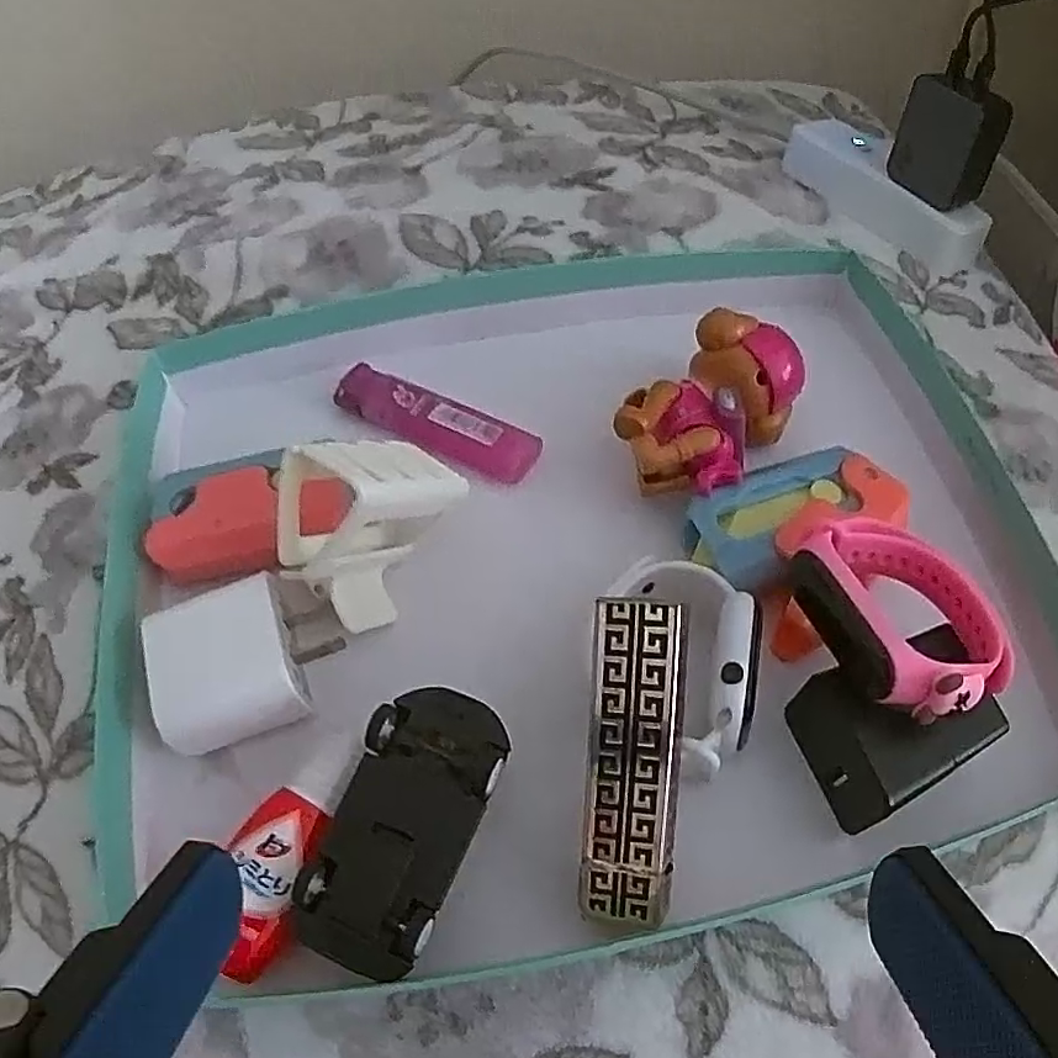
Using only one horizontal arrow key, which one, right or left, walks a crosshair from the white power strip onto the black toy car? left
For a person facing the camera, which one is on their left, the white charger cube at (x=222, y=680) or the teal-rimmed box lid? the teal-rimmed box lid
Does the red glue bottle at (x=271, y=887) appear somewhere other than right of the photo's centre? yes
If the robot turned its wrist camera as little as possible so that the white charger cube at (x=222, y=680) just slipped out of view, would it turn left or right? right
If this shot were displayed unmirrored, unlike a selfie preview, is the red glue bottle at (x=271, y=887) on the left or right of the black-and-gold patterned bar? left
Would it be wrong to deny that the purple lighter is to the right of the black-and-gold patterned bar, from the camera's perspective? no
